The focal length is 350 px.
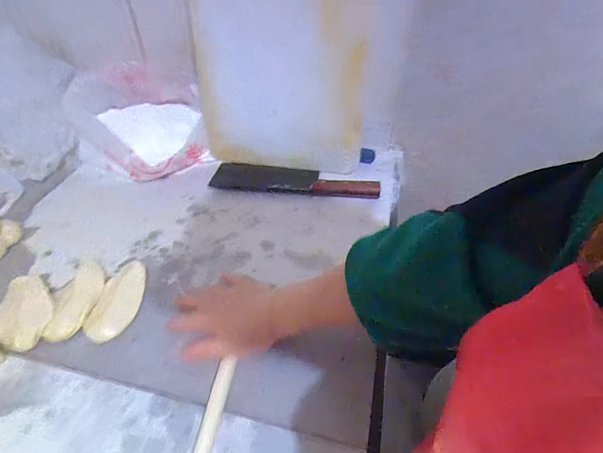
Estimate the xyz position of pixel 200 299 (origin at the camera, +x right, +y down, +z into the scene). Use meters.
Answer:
(-0.128, 0.092, 0.446)

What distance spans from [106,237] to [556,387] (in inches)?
22.82

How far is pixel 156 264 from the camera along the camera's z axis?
508mm

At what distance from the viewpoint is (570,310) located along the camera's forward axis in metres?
0.165

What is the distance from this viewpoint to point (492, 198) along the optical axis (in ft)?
0.852

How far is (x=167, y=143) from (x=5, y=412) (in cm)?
54.6

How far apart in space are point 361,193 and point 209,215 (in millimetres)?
264

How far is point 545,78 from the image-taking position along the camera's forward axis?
0.585m

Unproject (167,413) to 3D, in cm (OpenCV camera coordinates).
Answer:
(-13.9, 19.5, 36.6)

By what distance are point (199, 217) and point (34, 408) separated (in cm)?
31.9

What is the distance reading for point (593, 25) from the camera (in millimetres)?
508

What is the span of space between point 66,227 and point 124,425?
0.356 meters

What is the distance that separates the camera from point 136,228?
560 millimetres

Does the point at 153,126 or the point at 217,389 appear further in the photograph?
the point at 153,126

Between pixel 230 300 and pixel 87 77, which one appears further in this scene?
pixel 87 77

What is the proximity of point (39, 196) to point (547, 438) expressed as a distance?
0.750 metres

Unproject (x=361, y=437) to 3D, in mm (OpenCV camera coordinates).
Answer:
(59, 208, 345)

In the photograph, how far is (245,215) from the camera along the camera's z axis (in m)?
0.574

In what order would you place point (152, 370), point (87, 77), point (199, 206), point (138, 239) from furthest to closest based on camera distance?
point (87, 77)
point (199, 206)
point (138, 239)
point (152, 370)

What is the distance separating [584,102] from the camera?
25.02 inches

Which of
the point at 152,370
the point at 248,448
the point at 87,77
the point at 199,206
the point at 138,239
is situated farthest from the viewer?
the point at 87,77

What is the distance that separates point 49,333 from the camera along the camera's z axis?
1.367 ft

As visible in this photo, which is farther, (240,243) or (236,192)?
(236,192)
